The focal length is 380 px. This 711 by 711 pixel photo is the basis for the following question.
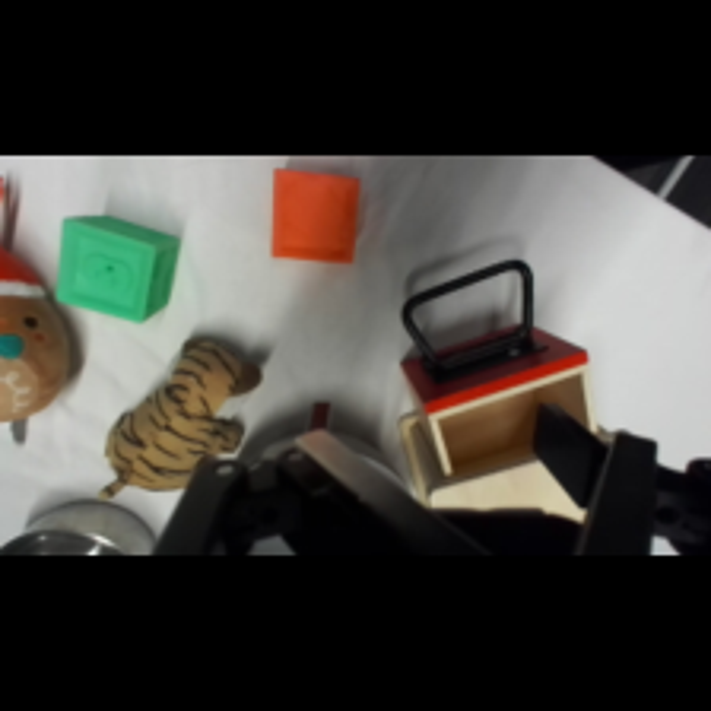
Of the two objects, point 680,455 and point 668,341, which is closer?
point 668,341

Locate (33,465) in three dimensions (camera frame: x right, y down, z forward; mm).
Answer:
(-293, 95, 348)

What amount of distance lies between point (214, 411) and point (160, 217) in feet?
0.50

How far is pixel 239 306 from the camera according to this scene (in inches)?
12.50

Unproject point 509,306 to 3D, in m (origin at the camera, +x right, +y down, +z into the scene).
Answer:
(0.136, -0.048, 0.343)

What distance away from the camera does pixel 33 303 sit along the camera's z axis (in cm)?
27.1

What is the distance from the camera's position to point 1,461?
34.4 cm

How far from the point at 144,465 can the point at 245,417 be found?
0.09 meters

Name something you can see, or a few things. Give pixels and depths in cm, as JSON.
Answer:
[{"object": "small tan-brown wooden drawer", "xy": [493, 420], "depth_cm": 35.6}, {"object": "striped tiger soft toy", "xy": [176, 411], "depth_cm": 28.3}, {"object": "green block", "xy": [115, 265], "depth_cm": 25.4}, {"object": "orange-red cube", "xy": [315, 214], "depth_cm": 25.4}]

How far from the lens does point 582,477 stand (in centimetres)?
11.8

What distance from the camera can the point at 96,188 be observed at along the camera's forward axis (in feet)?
0.91

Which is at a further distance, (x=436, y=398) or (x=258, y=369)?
(x=258, y=369)

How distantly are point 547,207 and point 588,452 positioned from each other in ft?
0.88

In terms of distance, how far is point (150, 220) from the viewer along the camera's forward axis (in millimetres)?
288

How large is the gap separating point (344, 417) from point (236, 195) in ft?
0.69

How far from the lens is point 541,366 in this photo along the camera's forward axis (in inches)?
10.32

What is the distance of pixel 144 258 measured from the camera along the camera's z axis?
253 mm

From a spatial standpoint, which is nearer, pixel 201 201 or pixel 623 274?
pixel 201 201
